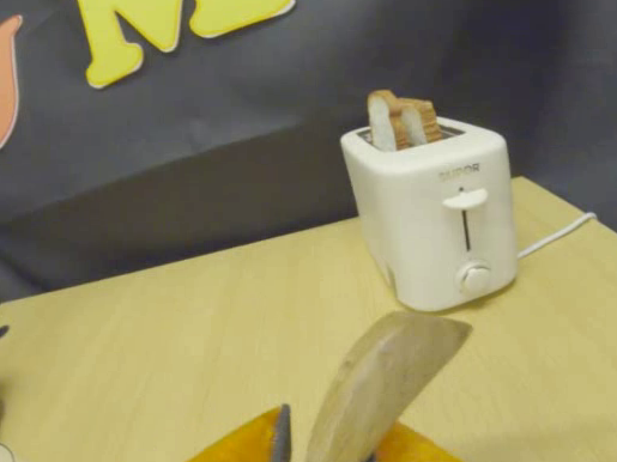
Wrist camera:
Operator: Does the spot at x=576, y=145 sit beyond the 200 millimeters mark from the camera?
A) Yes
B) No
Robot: A)
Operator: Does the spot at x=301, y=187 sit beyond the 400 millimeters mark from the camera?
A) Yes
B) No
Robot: A)
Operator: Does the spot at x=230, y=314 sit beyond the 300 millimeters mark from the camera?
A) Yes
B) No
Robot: A)
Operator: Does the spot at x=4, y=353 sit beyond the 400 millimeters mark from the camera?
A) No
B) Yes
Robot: B)
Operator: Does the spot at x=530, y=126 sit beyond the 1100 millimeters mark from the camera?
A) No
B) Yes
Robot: A)
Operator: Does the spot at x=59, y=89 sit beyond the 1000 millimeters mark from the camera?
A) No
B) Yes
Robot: A)
